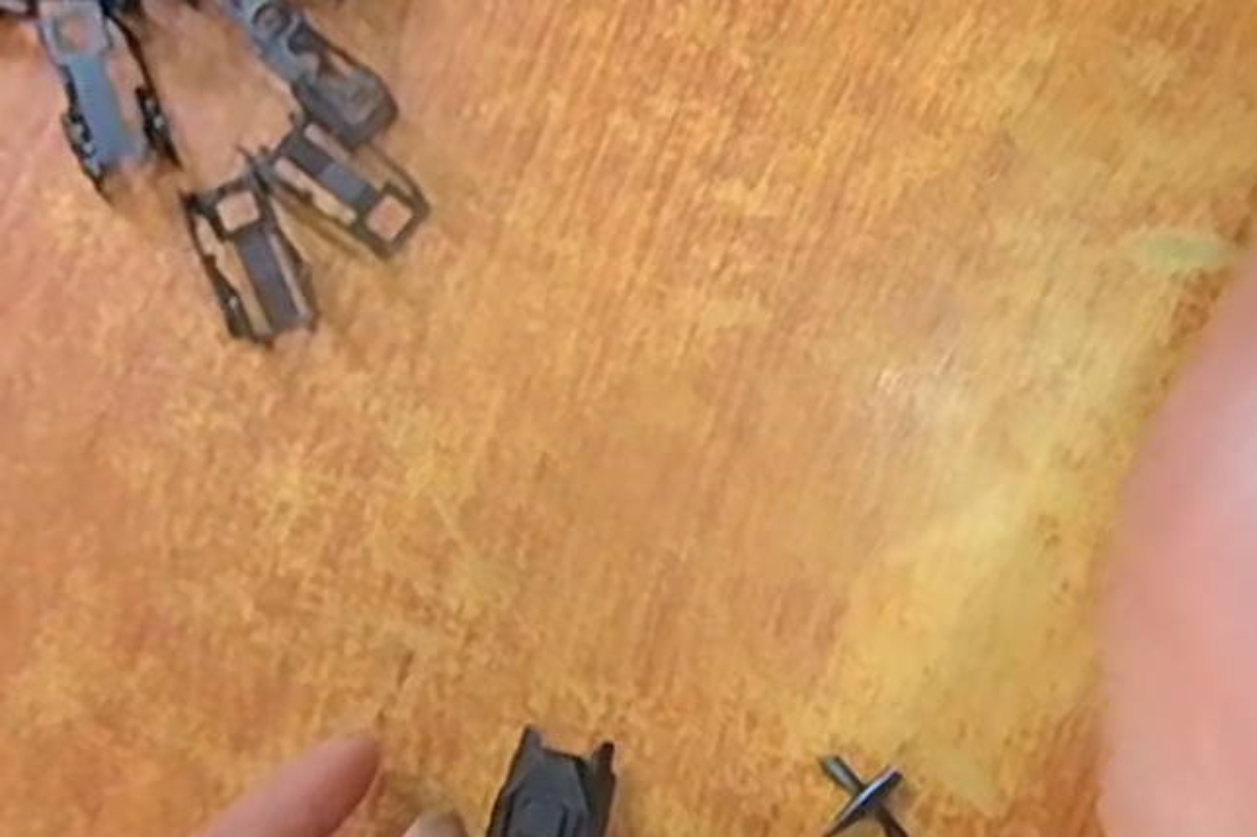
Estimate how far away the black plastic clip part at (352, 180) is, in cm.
29.9
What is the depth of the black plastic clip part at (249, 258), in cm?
29.5
